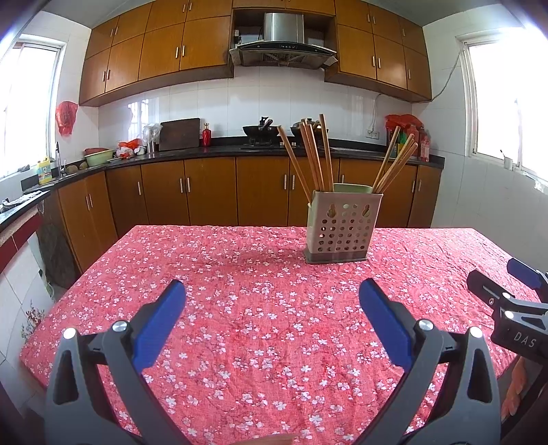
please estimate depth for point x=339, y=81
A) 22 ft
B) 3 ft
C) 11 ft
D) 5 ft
D
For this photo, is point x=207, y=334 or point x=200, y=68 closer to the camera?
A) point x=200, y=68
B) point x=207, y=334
B
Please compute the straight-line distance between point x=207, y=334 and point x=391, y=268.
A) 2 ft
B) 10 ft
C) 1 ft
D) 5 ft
C
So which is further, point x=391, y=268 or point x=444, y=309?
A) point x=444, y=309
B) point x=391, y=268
B
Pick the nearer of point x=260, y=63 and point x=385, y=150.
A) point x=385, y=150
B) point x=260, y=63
B
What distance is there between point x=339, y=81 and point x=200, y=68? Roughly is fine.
4 ft
